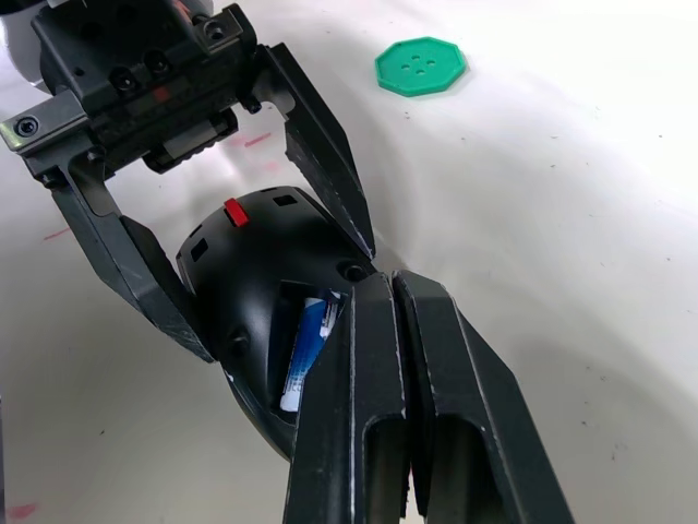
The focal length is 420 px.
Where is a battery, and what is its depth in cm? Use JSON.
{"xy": [309, 347], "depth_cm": 12.4}
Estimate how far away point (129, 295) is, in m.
0.122
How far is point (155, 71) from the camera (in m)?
0.121
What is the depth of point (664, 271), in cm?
14.1
